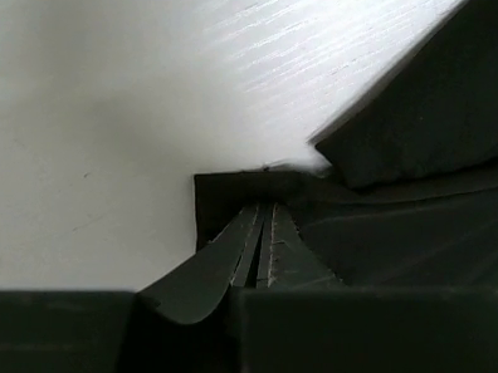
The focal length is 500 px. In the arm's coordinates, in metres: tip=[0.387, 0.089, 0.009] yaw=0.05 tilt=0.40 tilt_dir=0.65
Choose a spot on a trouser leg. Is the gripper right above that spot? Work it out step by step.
Trouser leg: pixel (237, 196)
Where the gripper would land: (265, 212)
Gap right in the image ≈ -0.008 m
Gap up in the image ≈ 0.011 m
Image right, in the arm's axes = (cos(yaw), sin(yaw)) = (cos(0.05), sin(0.05)) = (0.999, 0.050)
Image up, in the arm's axes = (-sin(yaw), cos(yaw)) = (-0.050, 0.999)
Move = gap right · image right + gap up · image up = -0.008 · (0.999, 0.050) + 0.011 · (-0.050, 0.999) = (-0.009, 0.011) m
New position = tip + move = (0.387, 0.089) + (-0.009, 0.011) = (0.378, 0.100) m
Distance to move = √((-0.009)² + 0.011²) = 0.014 m
Lined up (within 0.02 m)? 0.014 < 0.02, so yes
